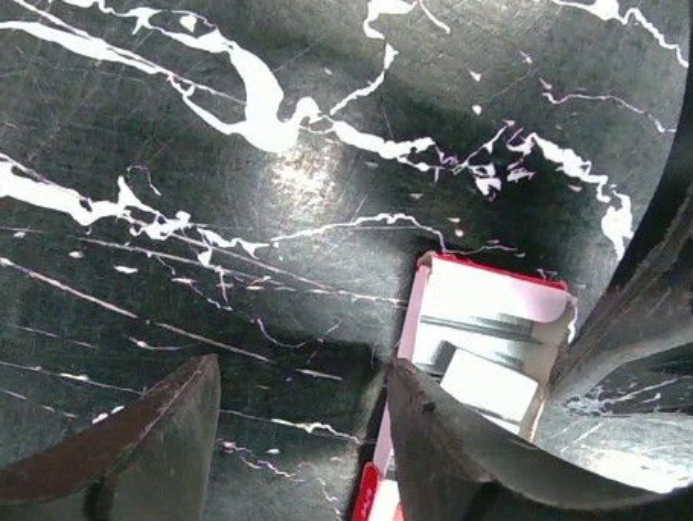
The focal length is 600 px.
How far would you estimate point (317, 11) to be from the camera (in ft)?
0.478

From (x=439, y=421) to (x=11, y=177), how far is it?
0.362 ft

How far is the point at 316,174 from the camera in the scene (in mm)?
150

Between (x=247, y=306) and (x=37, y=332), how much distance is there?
52 millimetres

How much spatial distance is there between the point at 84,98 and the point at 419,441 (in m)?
0.107

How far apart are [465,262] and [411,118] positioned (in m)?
0.039

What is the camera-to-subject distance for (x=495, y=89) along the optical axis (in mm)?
158

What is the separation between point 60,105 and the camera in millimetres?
135

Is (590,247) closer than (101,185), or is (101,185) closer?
(101,185)

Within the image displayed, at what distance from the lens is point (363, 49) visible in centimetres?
14.9

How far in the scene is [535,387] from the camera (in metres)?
0.161

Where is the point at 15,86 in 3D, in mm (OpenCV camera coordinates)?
(-76, -40, 133)

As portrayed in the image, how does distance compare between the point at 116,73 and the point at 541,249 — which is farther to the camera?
the point at 541,249

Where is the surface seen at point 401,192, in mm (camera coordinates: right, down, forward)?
(14, -17, 155)

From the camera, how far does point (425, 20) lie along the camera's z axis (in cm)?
15.1

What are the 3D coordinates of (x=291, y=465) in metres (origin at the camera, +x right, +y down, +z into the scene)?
(-0.015, 0.056, 0.157)

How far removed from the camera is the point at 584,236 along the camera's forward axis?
168 millimetres

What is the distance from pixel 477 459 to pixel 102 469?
5.2cm

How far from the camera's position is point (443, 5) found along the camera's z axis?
0.499ft

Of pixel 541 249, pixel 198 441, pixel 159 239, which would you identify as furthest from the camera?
pixel 541 249

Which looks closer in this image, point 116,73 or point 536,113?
point 116,73

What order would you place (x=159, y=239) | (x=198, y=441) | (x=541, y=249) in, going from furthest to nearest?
(x=541, y=249)
(x=159, y=239)
(x=198, y=441)

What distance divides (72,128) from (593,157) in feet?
0.438
